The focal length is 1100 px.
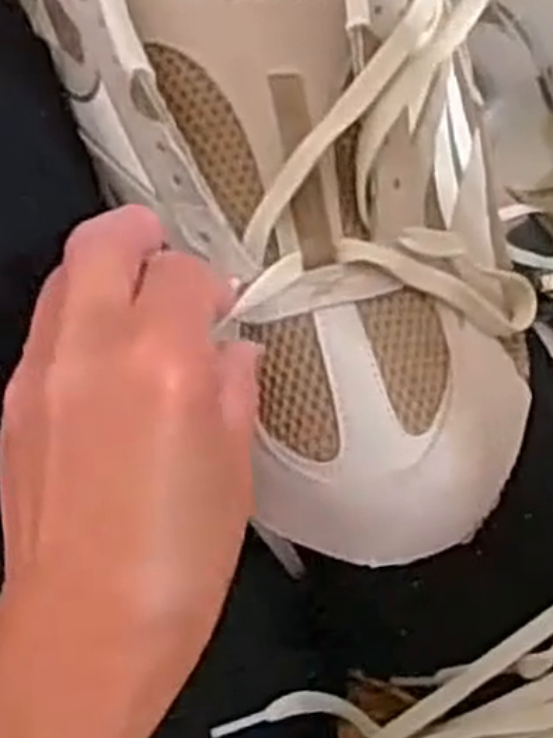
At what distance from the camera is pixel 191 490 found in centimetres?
26.9

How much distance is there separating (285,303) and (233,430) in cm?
6.2

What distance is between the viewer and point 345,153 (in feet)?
1.14

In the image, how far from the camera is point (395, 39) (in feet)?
1.13

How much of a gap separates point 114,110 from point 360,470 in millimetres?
132

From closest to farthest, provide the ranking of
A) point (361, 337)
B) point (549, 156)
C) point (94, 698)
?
1. point (94, 698)
2. point (361, 337)
3. point (549, 156)

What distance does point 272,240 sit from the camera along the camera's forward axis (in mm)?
339

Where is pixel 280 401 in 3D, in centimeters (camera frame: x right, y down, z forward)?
(0.1, 1.0, 33.9)

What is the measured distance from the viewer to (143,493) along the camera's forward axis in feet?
0.86

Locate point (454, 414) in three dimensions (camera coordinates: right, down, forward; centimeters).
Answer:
(5.5, 1.4, 33.9)

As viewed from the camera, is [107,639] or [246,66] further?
[246,66]

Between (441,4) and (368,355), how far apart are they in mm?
118

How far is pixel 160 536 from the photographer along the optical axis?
263 millimetres

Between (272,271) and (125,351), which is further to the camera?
(272,271)

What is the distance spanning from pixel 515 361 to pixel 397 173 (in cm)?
7.4

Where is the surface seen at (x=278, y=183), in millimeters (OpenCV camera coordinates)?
(1, -56, 339)

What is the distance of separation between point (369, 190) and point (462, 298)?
0.05 m

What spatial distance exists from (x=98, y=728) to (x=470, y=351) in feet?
0.55

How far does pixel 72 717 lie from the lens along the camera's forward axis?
247 mm

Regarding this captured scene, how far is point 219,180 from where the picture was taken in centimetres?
34.1

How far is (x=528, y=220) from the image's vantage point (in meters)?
0.70

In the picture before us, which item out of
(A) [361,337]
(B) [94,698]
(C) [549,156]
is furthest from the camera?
(C) [549,156]
